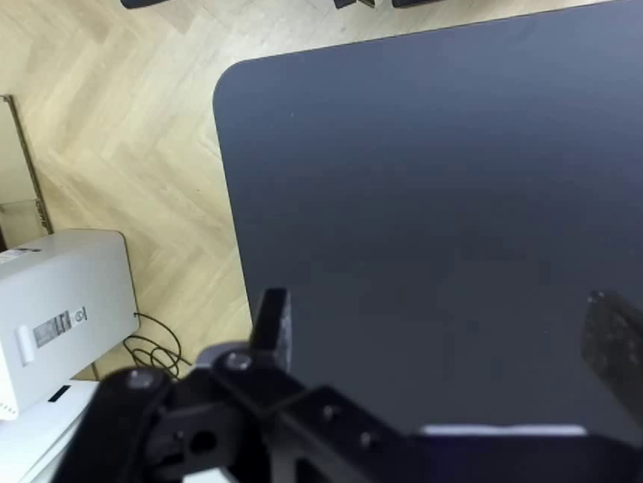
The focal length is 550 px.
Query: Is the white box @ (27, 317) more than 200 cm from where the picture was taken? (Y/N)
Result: N
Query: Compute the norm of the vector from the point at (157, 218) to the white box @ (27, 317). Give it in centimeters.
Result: 44.5 cm
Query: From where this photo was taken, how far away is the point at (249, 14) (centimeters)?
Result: 137.9 cm
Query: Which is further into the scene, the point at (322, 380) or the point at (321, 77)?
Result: the point at (322, 380)
